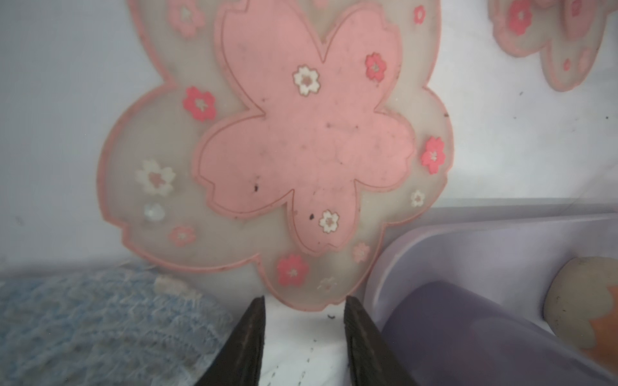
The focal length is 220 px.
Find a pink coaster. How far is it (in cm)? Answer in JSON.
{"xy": [286, 148], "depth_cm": 8.7}
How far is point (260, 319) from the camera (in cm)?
8.6
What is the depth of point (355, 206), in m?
0.105
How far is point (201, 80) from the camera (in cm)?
7.2
